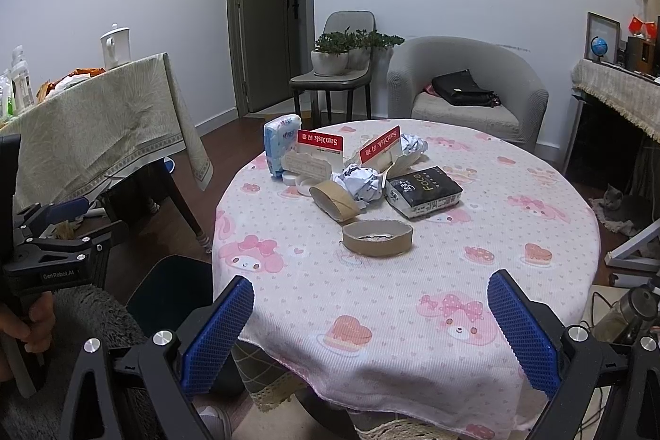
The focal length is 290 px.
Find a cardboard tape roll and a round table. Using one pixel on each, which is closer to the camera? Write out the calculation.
Cardboard tape roll: at (334, 201), depth ≈ 28.7 cm
Round table: at (465, 274), depth ≈ 23.4 cm
Depths: 23.4 < 28.7
Answer: round table
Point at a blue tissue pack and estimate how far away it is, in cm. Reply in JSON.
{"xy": [280, 143], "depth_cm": 35.1}
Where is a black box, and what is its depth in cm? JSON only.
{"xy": [425, 191], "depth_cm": 30.5}
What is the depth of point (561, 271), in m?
0.223
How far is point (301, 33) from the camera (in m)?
2.784
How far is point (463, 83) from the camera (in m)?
1.399
